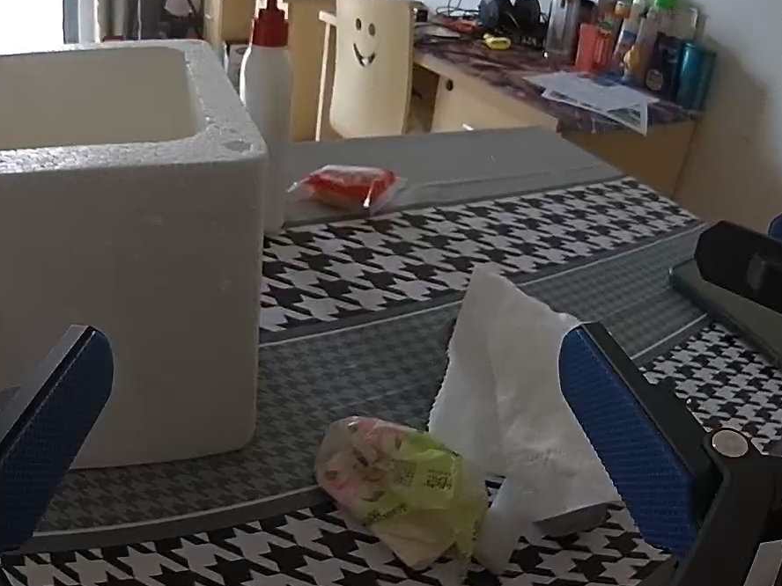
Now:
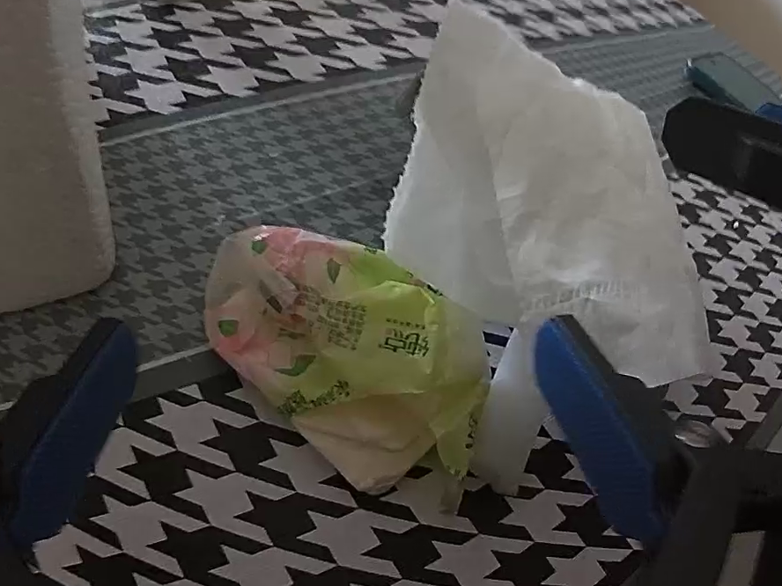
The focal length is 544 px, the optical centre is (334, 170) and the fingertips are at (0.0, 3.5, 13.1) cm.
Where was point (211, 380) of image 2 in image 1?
[318, 505]
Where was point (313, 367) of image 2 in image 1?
[384, 496]
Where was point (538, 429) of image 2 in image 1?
[519, 538]
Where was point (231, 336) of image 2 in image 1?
[332, 480]
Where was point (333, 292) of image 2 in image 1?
[398, 455]
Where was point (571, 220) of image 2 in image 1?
[541, 413]
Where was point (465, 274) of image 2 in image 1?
[475, 445]
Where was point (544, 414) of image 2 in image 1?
[523, 528]
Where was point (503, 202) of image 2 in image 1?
[500, 403]
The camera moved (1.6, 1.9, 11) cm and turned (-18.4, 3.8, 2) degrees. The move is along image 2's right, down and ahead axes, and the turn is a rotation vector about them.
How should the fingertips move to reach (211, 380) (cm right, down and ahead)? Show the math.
In image 1: (318, 505)
Lens distortion: too large to triangulate
Depth by eye ≈ 14.6 cm
Right of the camera ≈ -3.6 cm
Down from the camera ≈ 6.1 cm
From the fingertips = (right, down, depth) − fingertips = (-3.6, 6.1, 14.6) − (0.0, 3.5, 13.1) = (-3.6, 2.6, 1.5) cm
If I closed now, would that point be between the fingertips? no
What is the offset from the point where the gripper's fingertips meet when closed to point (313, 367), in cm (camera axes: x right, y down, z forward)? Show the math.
In image 1: (384, 496)
Lens distortion: too large to triangulate
Depth by eye ≈ 13.0 cm
Right of the camera ≈ -0.5 cm
Down from the camera ≈ 4.9 cm
From the fingertips = (right, down, depth) − fingertips = (-0.5, 4.9, 13.0) − (0.0, 3.5, 13.1) = (-0.5, 1.4, -0.1) cm
If I closed now, would that point be between the fingertips? maybe
